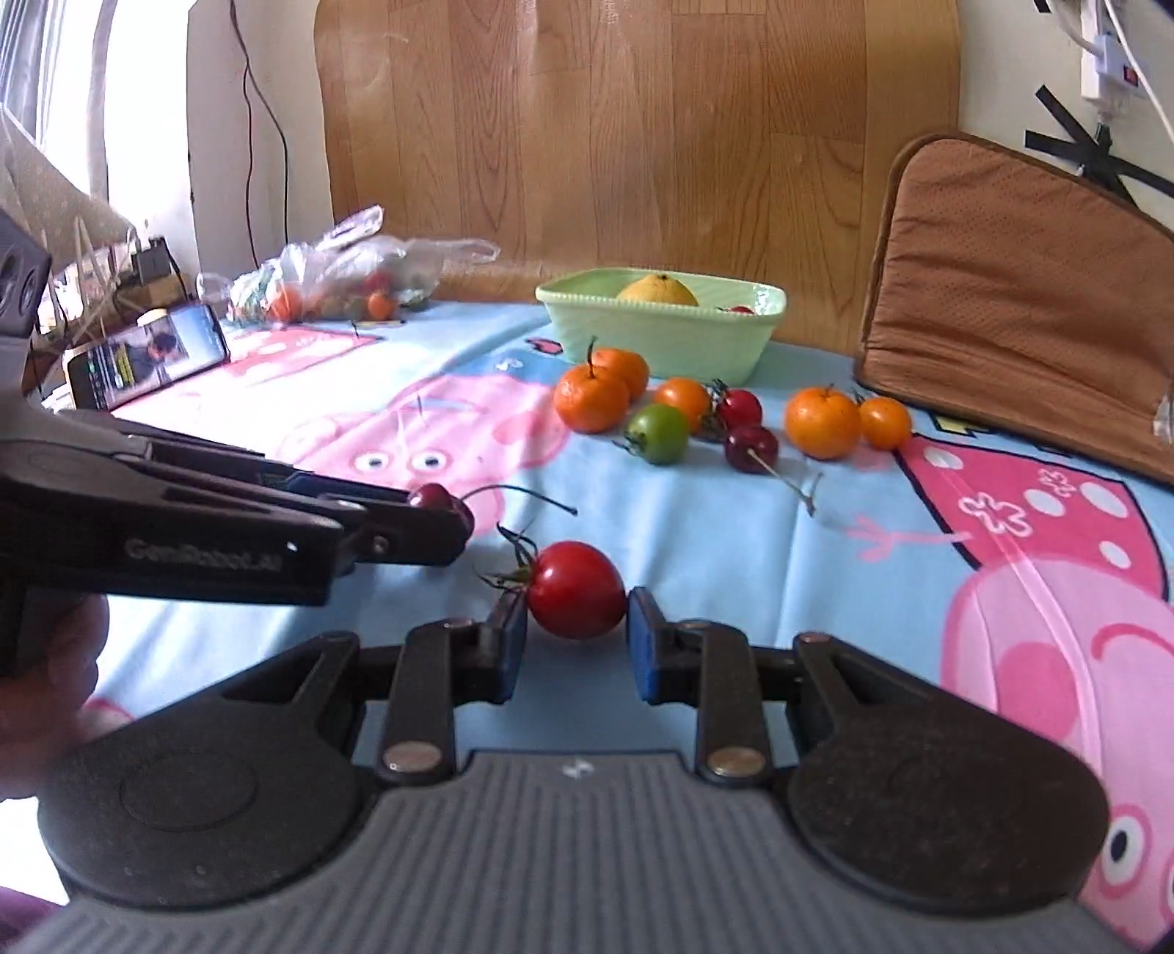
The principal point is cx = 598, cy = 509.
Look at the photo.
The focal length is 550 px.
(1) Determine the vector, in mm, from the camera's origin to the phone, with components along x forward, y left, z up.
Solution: (337, 369, 100)
